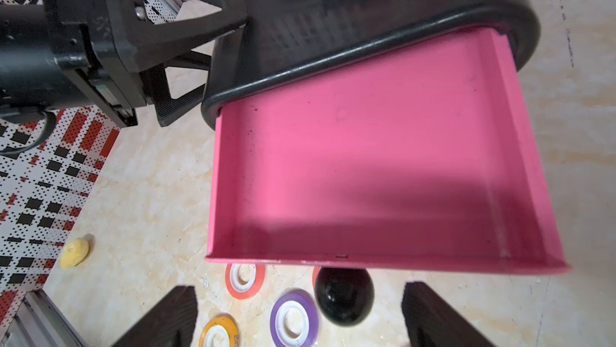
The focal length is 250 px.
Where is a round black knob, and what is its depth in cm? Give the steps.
Position in the image: (344, 286)
Endpoints: (315, 295), (373, 298)
Apparent size = sqrt((373 - 315)**2 + (298 - 295)**2) = 58 px
True size ~ 2.9 cm
Distance = focal length * true size / apparent size = 250 * 2.9 / 58 = 12.5 cm
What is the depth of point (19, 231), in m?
0.505
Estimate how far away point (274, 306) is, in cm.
28.9
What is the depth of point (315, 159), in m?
0.172
